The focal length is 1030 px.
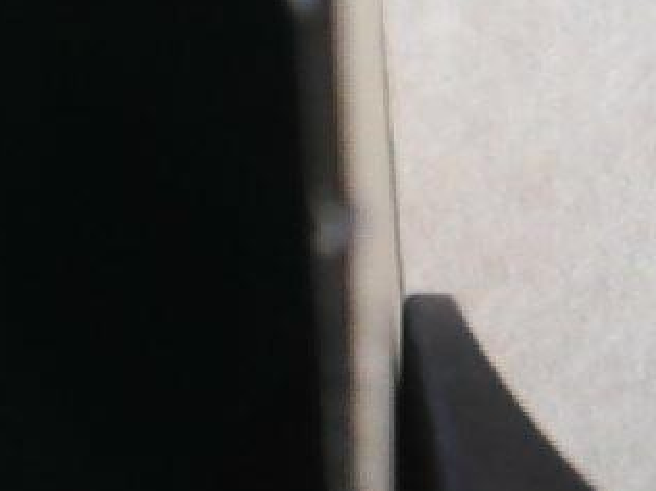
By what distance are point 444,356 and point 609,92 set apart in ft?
0.277

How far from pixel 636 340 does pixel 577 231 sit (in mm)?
32

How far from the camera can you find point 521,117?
159mm

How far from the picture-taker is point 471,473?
3.26 inches

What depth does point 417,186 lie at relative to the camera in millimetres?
150

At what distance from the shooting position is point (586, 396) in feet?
0.625

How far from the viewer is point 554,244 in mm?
173

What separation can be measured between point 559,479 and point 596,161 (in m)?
0.100

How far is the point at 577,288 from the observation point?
7.08 inches

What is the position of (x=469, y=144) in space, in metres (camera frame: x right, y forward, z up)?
(0.021, 0.154, 0.015)

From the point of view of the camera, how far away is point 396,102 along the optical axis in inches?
5.66

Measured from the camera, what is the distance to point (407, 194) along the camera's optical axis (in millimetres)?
150

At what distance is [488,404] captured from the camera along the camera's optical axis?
3.65 inches

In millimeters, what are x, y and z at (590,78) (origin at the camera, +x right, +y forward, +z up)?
(43, 165, 27)

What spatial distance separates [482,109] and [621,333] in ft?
0.202

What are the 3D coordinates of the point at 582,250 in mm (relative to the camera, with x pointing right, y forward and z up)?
(44, 177, -1)
